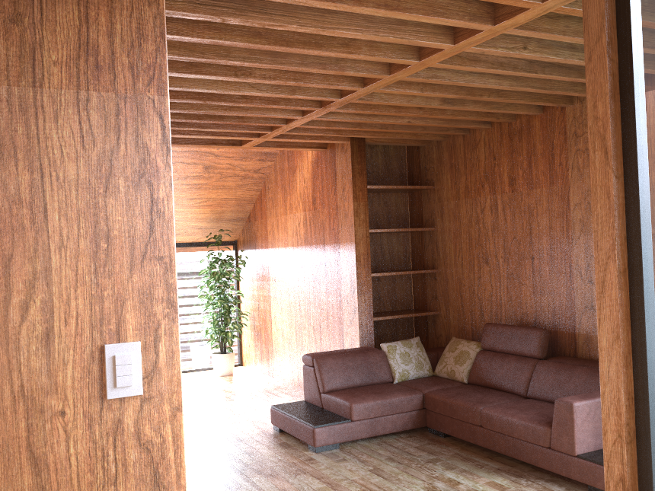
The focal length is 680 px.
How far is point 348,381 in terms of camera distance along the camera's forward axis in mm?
5163

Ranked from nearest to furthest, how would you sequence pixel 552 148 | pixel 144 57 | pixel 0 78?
pixel 0 78 < pixel 144 57 < pixel 552 148

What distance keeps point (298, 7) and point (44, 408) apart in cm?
193

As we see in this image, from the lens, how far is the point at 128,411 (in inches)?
62.1

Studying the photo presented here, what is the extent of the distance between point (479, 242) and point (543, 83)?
1.72m

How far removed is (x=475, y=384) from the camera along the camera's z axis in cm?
508

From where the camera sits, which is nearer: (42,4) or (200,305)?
(42,4)

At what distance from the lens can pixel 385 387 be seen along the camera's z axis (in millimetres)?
5116

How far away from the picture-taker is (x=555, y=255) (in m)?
4.82

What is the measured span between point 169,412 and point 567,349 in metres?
3.78

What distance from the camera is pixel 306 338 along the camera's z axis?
6657mm

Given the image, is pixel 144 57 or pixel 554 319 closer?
pixel 144 57

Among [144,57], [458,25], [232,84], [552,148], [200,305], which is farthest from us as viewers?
[200,305]

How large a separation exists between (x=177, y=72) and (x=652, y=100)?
86.3 inches

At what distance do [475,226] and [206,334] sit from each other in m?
3.60

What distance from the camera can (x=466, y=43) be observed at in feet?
10.2

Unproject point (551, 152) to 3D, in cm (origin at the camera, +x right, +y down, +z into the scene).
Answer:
(160, -66, 482)

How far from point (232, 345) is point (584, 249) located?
4.91 meters

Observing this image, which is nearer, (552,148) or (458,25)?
(458,25)

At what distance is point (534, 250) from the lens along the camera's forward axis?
501 centimetres

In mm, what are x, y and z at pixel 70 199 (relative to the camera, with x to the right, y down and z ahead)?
(-583, -105, 1535)

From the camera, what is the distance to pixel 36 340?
4.90 feet

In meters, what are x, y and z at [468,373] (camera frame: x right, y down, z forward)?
(1.08, 0.98, 5.17)
